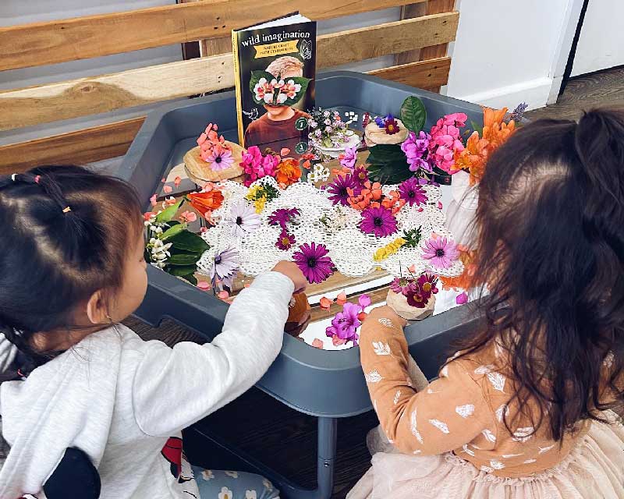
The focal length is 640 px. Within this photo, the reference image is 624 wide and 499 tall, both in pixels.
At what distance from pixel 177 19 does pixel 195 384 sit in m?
0.94

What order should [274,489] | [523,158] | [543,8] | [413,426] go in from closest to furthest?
[523,158] → [413,426] → [274,489] → [543,8]

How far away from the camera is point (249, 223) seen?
3.61ft

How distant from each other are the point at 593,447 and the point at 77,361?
2.22ft

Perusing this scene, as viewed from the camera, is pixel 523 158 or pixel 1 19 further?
pixel 1 19

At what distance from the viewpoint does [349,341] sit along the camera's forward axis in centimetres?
90

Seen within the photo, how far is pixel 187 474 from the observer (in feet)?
2.96

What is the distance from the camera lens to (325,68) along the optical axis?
165cm

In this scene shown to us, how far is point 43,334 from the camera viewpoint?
67 cm

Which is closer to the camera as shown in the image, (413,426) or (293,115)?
(413,426)

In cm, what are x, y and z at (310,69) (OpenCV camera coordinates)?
(0, -36, 127)

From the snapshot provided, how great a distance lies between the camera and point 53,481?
2.14ft

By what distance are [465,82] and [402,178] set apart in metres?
1.00

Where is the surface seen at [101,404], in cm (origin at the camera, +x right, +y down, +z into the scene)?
(-22, 16, 66)

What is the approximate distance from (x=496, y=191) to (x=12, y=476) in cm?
58

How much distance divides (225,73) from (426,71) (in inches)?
24.3

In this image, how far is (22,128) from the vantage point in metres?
1.42

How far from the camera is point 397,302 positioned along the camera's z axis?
0.95 metres

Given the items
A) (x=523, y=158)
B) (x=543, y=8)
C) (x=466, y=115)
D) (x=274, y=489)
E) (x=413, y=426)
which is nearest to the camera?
(x=523, y=158)

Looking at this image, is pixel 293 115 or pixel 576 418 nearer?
pixel 576 418

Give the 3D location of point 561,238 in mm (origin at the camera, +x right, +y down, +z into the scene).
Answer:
(230, -10, 589)

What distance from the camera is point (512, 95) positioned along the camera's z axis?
2.21 m

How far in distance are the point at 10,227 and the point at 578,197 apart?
0.53 metres
